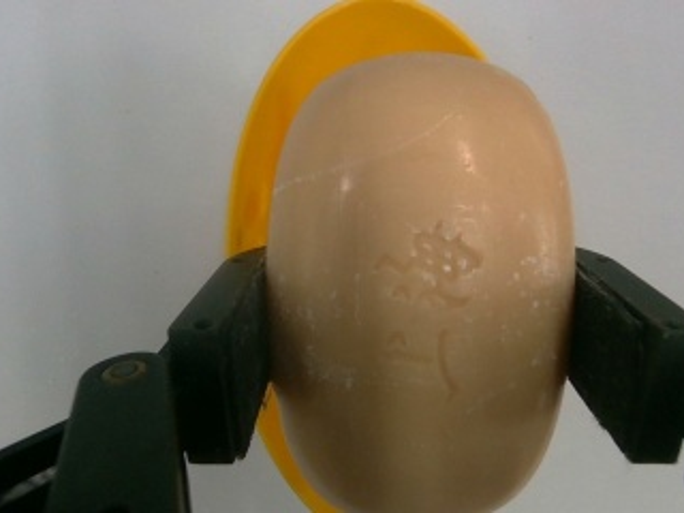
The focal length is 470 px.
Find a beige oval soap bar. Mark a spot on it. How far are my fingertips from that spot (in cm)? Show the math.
Where the fingertips would meet: at (413, 292), depth ≈ 11.2 cm
Beige oval soap bar: at (420, 238), depth ≈ 7.4 cm
Ahead = object depth - fingertip depth = 7.4 - 11.2 = -3.8 cm
Right of the fingertips ≈ -0.2 cm
Down from the fingertips ≈ -1.1 cm
Distance = sqrt(ahead^2 + right^2 + down^2) = sqrt((-3.8)^2 + (-0.2)^2 + (-1.1)^2) = 4.0 cm
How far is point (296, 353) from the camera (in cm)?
8.3
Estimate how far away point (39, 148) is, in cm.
14.5
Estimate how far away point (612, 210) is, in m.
0.167
